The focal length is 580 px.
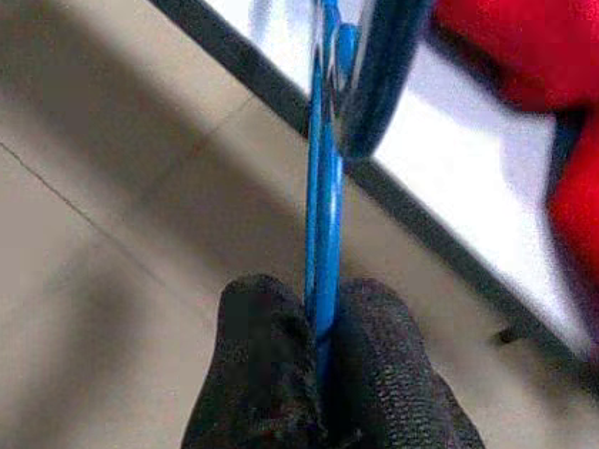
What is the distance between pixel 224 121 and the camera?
1.05m

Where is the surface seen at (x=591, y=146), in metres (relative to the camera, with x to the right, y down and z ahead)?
(0.107, -0.028, 0.222)

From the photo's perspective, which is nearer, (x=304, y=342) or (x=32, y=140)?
(x=304, y=342)

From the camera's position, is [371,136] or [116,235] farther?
[116,235]

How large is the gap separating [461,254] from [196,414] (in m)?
0.14

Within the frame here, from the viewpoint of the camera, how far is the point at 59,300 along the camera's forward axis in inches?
31.63

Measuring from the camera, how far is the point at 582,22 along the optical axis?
19.8 cm

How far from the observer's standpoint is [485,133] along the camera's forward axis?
0.22 meters

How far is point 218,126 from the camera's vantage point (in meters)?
1.04

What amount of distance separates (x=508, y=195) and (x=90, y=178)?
0.80 meters

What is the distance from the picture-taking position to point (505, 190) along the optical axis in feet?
0.69

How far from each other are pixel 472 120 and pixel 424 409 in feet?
0.56

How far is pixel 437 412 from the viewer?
6.3cm

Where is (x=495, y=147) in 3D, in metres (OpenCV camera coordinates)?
(0.070, -0.027, 0.216)

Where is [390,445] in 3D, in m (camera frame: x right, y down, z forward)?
(0.009, 0.023, 0.059)

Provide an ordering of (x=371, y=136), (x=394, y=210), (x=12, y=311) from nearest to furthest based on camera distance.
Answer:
(x=371, y=136) < (x=394, y=210) < (x=12, y=311)

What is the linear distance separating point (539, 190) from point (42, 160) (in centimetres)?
81.6

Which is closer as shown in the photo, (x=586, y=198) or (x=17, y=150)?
(x=586, y=198)

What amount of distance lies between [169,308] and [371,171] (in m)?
0.73

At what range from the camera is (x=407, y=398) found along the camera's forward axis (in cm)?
6.4

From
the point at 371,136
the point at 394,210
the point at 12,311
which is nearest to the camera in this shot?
the point at 371,136

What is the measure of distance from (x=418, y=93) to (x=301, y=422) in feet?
0.55

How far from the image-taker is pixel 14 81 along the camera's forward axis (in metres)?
0.90
